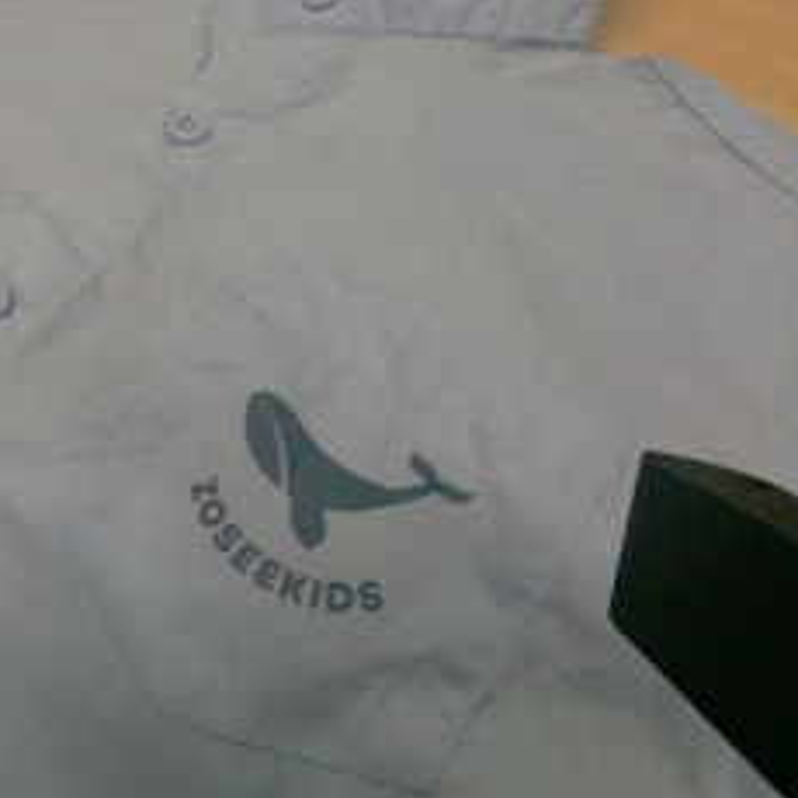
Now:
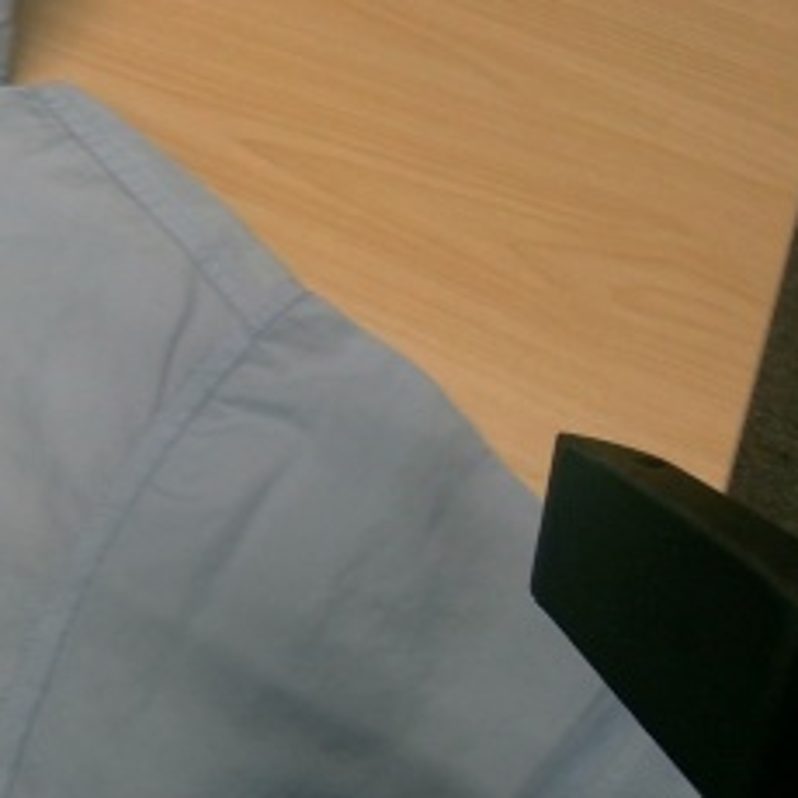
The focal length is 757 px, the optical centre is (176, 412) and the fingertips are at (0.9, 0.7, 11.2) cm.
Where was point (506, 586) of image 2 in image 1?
out of view
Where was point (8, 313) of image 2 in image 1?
[654, 248]
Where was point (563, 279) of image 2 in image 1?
out of view
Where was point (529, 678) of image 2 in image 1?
out of view
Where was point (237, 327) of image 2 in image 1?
out of view
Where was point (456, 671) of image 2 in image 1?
out of view
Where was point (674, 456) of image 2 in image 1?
out of view
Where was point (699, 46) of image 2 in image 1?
out of view
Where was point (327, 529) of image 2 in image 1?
out of view
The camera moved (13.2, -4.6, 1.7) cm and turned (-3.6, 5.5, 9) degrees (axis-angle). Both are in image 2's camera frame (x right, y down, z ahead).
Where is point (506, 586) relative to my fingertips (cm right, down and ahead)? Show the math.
In image 1: out of view, so can't triangulate
Estimated depth ~ 14.7 cm
Right of the camera = (x - centre x) * depth / focal length = (506 - 176) * 14.7 / 757 = 6.4 cm
Down from the camera = (y - centre y) * depth / focal length = (586 - 412) * 14.7 / 757 = 3.4 cm
Offset = (right, down, depth) - fingertips = (6.4, 3.4, 14.7) - (0.9, 0.7, 11.2) = (5.5, 2.7, 3.5) cm
Between the fingers? no
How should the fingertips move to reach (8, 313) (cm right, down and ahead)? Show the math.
In image 1: (654, 248)
Lens distortion: small
With the camera's turn undone = (654, 248) rotated by (3.6, -5.5, -9) degrees = (532, 142)
Shift in x = 532 - 8 = 524 px
Pixels from centre = 532 - 176 = 356 px
Depth = (focal length * move right - pixels from centre * move ahead) / shift = (757 * 13.2 - 356 * 1.7) / 524 = (9992.4 - 605.2) / 524 = 9387.2 / 524 = 17.9 cm
Right of the camera = (x - centre x) * depth / focal length = (8 - 176) * 17.9 / 757 = -4.0 cm
Down from the camera = (y - centre y) * depth / focal length = (313 - 412) * 17.9 / 757 = -2.3 cm
Offset = (right, down, depth) - fingertips = (-4.0, -2.3, 17.9) - (0.9, 0.7, 11.2) = (-4.9, -3.0, 6.7) cm
Between the fingers? no
